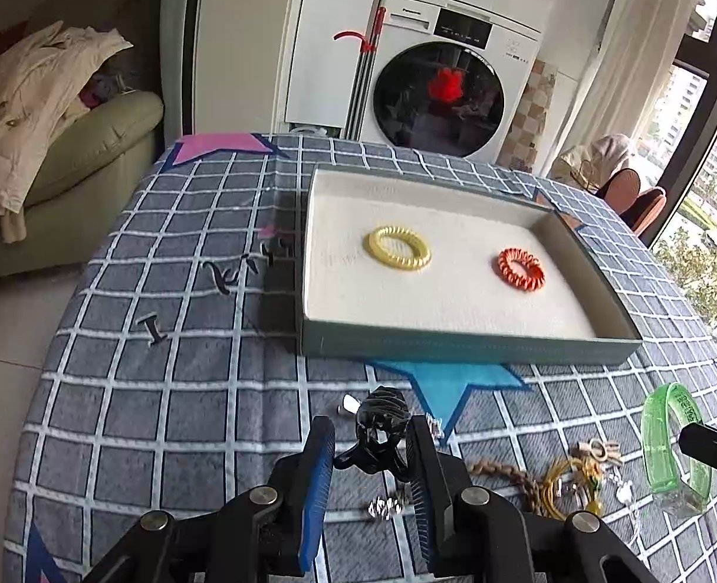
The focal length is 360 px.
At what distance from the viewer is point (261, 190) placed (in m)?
0.366

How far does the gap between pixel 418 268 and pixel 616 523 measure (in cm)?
25.3

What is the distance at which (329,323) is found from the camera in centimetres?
20.3

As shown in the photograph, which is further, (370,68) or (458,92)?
(458,92)

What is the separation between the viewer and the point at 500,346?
0.228 meters

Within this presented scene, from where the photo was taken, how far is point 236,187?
36.6cm

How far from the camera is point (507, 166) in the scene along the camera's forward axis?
143.1cm

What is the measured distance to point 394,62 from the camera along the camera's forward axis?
3.605 feet

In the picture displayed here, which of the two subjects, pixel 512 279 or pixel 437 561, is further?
pixel 512 279

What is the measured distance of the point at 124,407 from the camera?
0.585 ft

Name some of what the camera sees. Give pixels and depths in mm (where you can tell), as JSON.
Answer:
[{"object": "teal tray", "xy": [461, 346], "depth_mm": 225}, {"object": "orange coil ring", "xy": [521, 269]}, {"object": "yellow coil ring", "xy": [397, 249]}]

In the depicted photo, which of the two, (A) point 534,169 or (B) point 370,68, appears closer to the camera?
(B) point 370,68

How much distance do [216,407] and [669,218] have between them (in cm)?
149.4

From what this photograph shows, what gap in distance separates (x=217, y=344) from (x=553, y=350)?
0.236 m

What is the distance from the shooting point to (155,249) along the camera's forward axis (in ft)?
0.915

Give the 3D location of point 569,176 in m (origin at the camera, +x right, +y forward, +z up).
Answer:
(0.695, 1.033, 0.405)

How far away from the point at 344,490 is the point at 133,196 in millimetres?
358

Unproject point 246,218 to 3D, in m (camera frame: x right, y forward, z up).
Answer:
(-0.105, 0.326, 0.070)
